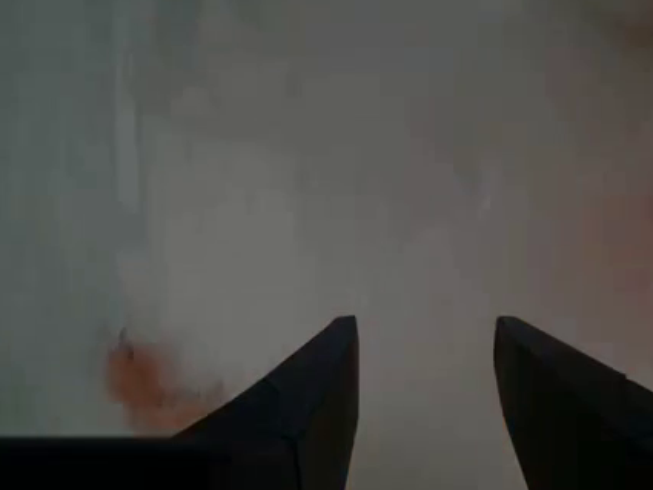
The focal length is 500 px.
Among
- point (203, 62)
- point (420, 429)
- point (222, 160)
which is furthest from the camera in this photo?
point (203, 62)

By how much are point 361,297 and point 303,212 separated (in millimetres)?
44

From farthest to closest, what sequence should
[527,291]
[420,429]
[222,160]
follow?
[222,160] → [527,291] → [420,429]

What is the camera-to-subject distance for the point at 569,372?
0.072m

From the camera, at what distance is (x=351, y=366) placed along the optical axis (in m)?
0.088

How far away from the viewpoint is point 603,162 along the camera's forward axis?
223mm

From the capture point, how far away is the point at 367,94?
0.236 meters

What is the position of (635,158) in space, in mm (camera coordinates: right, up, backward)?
(149, 42, -224)

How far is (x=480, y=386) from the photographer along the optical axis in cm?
18.1

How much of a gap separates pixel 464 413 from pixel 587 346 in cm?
5.8

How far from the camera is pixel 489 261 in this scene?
0.202 metres

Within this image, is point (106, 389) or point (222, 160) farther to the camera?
point (222, 160)

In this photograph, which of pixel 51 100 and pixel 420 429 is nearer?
pixel 420 429

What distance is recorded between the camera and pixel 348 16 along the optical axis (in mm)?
256

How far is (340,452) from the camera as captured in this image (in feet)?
0.270

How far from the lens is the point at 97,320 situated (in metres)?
0.192

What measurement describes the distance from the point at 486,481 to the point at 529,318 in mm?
64

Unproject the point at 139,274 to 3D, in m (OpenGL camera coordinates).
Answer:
(-0.071, -0.011, -0.199)

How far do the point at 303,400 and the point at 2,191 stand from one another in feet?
0.641

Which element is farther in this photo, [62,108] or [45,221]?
[62,108]

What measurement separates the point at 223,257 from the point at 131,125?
76 millimetres

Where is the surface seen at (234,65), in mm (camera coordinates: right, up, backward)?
(-42, 84, -241)

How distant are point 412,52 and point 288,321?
0.489ft
